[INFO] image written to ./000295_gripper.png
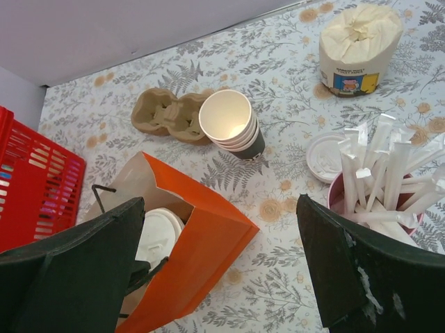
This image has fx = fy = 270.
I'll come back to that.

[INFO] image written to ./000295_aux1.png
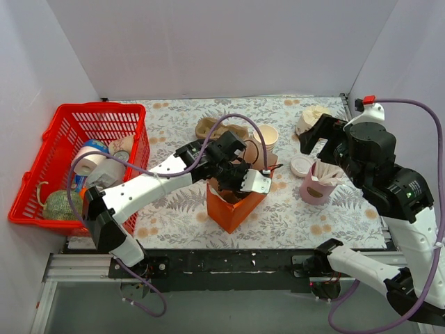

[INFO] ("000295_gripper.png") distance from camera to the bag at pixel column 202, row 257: 379mm
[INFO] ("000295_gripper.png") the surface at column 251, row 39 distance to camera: 654mm
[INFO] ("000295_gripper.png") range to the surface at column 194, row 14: 680mm
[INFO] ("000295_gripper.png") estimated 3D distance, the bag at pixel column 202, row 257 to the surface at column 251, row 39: 524mm
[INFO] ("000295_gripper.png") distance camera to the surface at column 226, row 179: 571mm
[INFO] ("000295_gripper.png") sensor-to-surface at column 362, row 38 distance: 426mm
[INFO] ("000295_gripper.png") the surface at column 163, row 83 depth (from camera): 720mm
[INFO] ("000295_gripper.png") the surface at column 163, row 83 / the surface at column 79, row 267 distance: 697mm
